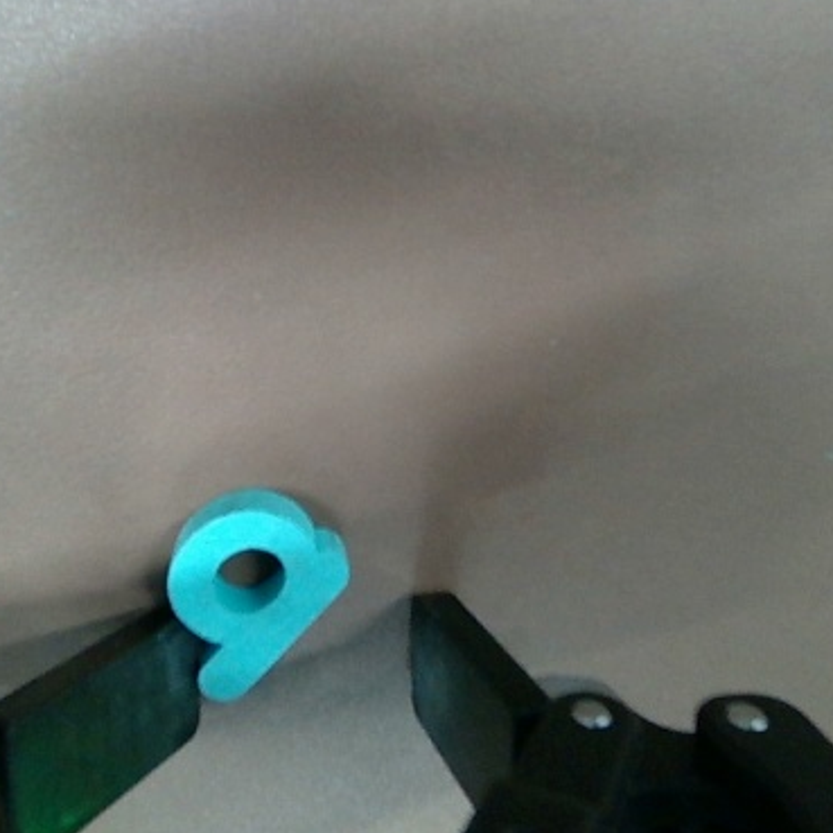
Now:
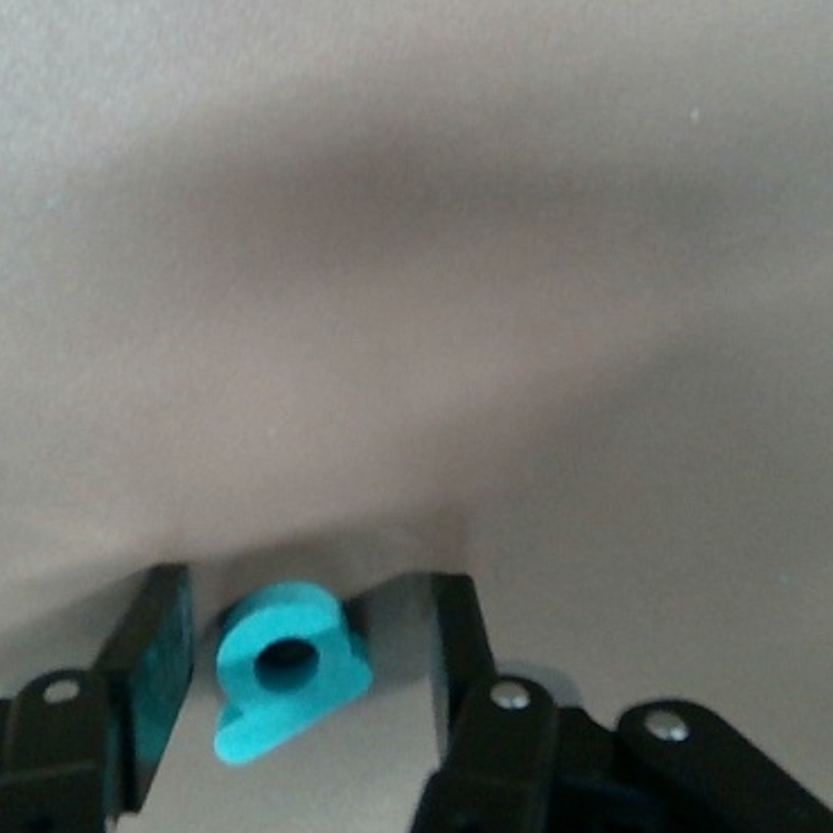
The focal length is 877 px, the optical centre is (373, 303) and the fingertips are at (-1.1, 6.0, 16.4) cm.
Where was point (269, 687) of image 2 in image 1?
[237, 608]
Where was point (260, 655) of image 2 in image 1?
[220, 568]
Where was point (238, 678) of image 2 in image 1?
[199, 603]
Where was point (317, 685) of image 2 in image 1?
[289, 596]
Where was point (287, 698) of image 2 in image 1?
[259, 616]
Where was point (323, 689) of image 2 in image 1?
[297, 598]
